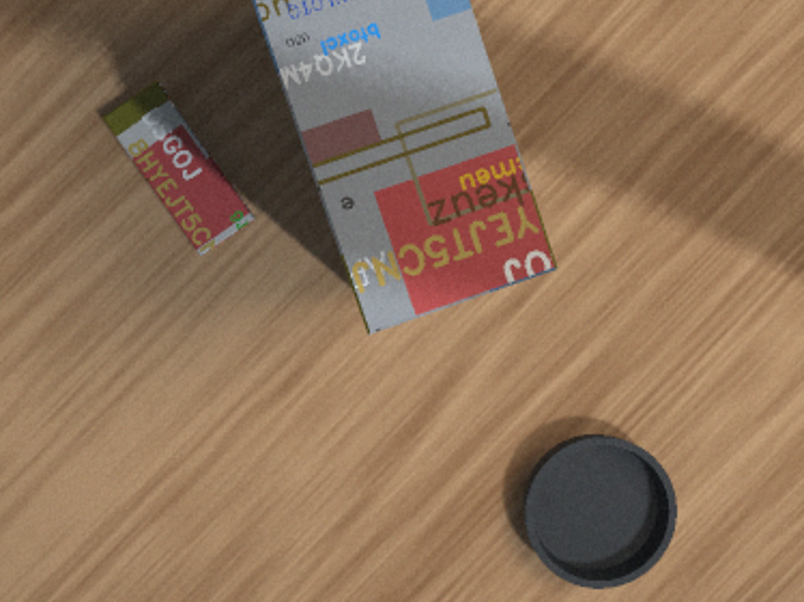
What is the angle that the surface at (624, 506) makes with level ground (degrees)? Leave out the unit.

0

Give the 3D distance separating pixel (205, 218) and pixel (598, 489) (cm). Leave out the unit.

21.4

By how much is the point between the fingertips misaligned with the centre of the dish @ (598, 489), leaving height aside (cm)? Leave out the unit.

14.0

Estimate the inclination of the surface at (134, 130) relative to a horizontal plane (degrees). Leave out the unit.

0

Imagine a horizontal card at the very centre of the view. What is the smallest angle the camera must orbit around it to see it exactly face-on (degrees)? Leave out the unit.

5

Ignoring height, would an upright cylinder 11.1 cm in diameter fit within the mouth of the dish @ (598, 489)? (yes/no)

no

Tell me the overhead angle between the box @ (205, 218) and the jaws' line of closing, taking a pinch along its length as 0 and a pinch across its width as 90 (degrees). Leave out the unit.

56

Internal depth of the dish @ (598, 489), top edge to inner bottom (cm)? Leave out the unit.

1.3

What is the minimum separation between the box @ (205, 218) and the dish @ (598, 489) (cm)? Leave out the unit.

16.6

